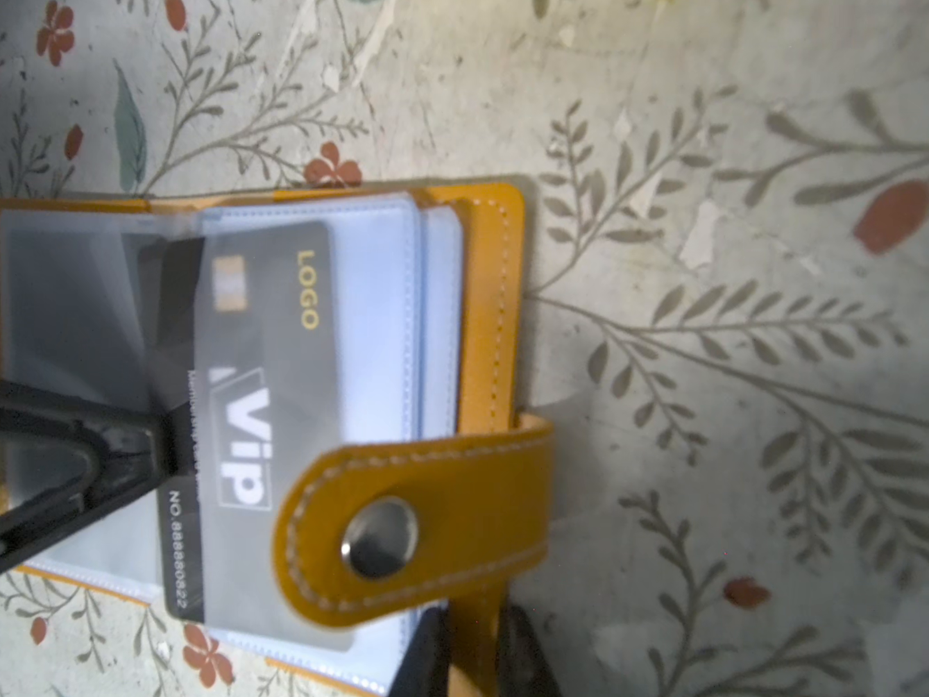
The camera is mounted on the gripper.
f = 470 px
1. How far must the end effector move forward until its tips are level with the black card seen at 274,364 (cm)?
About 2.9 cm.
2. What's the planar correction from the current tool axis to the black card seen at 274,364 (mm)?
Left: 42 mm, then up: 43 mm.
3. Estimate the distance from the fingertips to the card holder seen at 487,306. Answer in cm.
About 6.2 cm.
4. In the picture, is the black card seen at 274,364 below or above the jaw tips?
Above.
